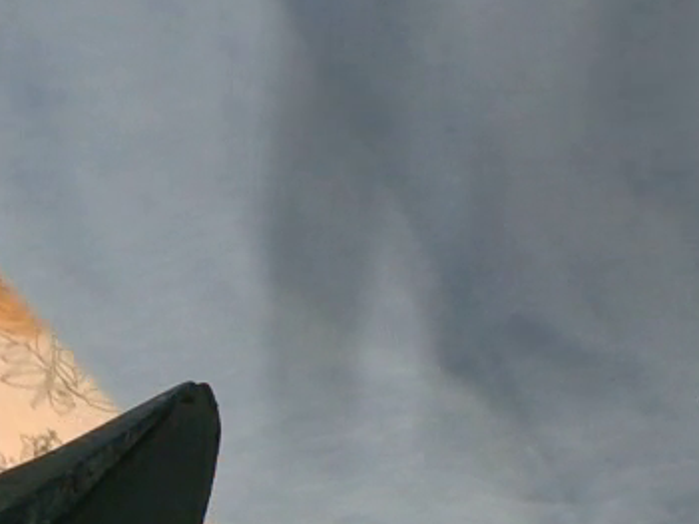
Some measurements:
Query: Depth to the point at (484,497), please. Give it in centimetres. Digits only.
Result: 22.6
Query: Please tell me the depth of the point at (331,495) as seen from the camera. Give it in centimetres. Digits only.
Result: 24.1
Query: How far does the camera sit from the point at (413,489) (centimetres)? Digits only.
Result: 23.3
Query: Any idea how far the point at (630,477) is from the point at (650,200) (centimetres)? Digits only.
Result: 7.2
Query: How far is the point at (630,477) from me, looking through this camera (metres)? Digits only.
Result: 0.208
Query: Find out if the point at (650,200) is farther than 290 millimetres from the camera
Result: No
